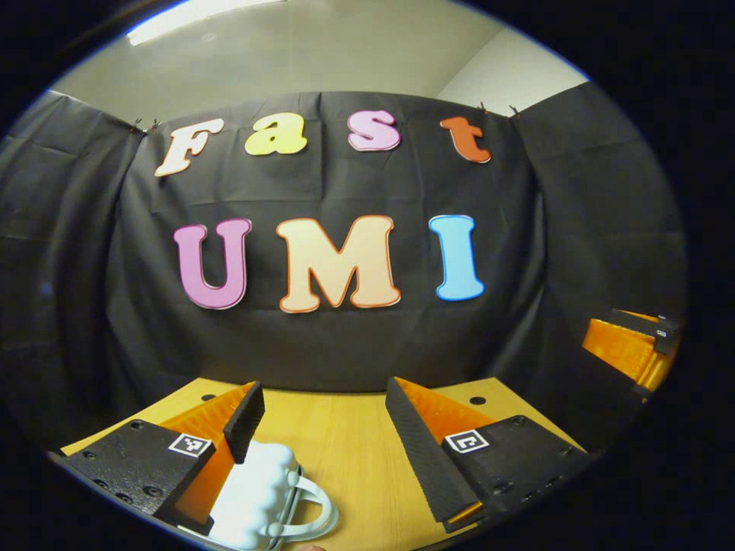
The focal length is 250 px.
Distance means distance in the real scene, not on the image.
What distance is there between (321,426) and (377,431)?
0.475ft

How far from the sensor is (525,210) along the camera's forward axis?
0.706m

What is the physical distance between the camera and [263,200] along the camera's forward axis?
656mm

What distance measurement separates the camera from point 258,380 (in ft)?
2.214

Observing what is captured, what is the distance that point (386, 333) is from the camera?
69.2 centimetres

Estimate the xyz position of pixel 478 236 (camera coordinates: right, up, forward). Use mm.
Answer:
(353, 135, 705)

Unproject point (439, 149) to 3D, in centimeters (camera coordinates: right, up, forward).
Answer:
(26.2, 47.4, 70.3)

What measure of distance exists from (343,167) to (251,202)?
0.309 metres

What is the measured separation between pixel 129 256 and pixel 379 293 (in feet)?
3.161

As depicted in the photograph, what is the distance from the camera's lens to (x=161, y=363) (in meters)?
0.634

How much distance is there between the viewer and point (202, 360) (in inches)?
26.25

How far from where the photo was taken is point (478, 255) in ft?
2.313

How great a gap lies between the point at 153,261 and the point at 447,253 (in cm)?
99.7

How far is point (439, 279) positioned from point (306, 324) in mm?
409

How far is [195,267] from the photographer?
0.634 m

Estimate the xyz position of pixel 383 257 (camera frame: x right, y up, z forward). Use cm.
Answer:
(4.7, 5.7, 68.2)

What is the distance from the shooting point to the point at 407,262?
27.34 inches

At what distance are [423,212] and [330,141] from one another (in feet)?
1.292
